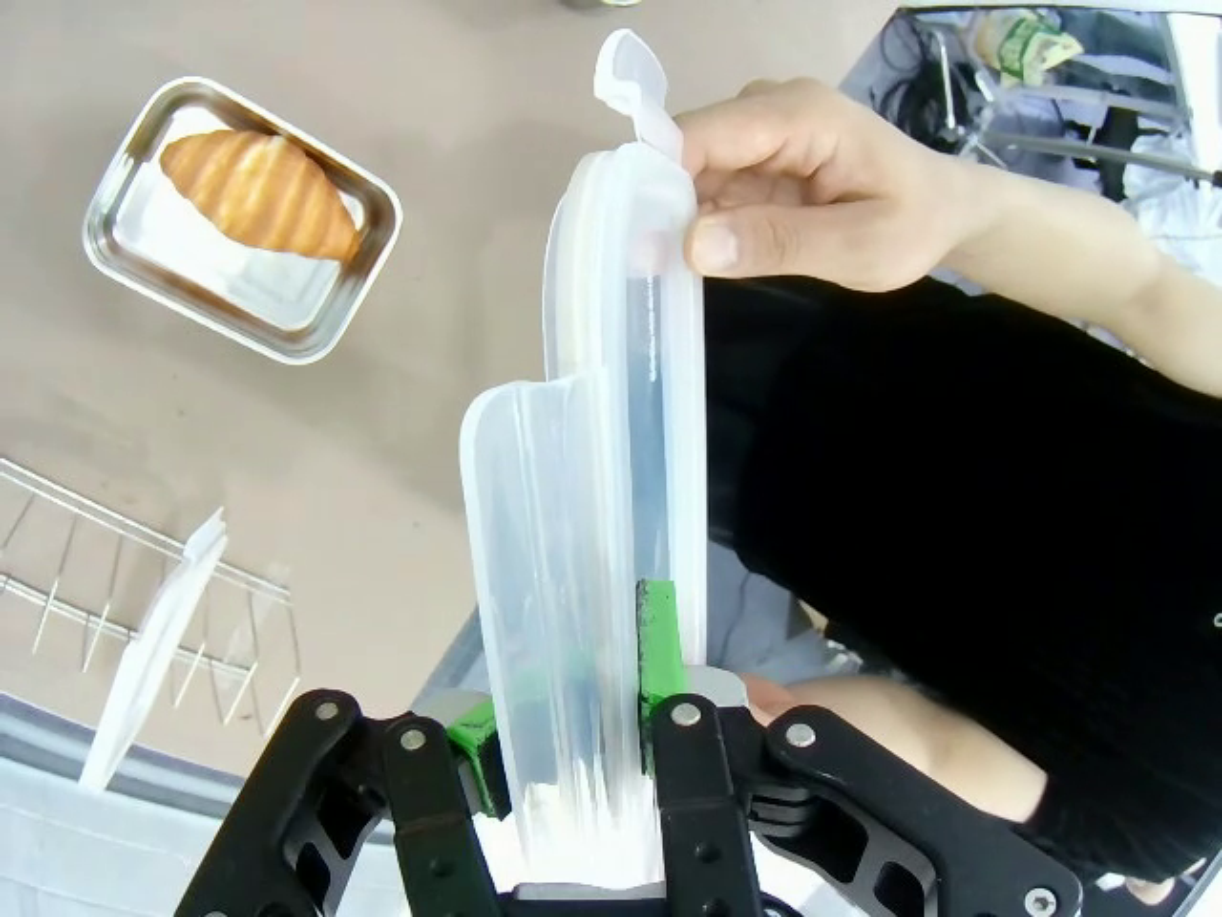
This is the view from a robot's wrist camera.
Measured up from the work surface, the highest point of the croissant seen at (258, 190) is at 5.2 cm.
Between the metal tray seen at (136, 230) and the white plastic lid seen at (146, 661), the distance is 27.1 cm.
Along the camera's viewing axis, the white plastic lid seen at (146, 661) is 33.5 cm out.
